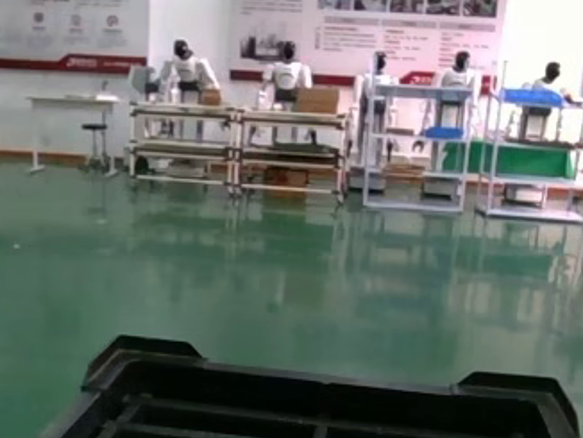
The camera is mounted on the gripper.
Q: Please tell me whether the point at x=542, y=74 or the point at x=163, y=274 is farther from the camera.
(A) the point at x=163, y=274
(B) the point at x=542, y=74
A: B
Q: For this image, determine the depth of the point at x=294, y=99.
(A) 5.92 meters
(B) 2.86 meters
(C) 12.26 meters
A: A
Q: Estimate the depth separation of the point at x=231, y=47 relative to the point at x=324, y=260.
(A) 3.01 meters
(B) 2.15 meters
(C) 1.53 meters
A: B
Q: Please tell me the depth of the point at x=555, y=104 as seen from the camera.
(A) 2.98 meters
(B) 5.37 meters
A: B
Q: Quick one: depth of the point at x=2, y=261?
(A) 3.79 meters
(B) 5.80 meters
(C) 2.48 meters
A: A
